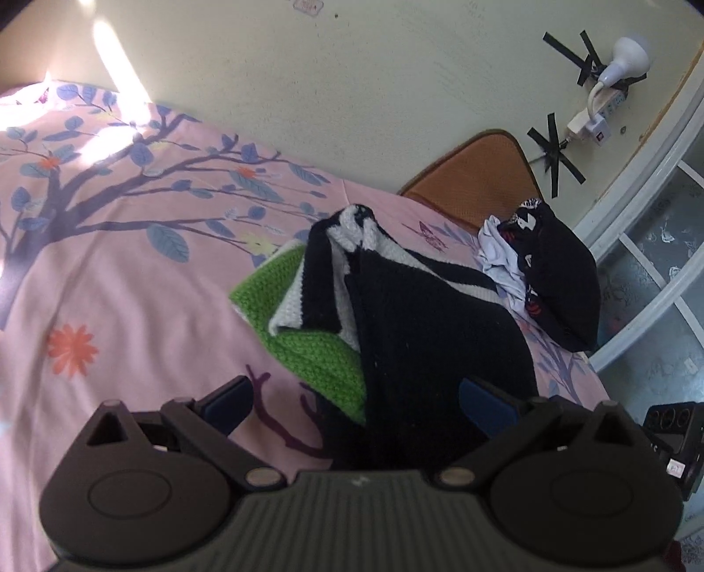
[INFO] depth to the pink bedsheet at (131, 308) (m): 0.152
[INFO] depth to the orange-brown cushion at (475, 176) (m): 0.503
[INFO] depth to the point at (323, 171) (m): 0.449
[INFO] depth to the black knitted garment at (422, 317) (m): 0.180
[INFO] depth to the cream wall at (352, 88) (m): 0.373
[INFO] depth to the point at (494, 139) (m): 0.459
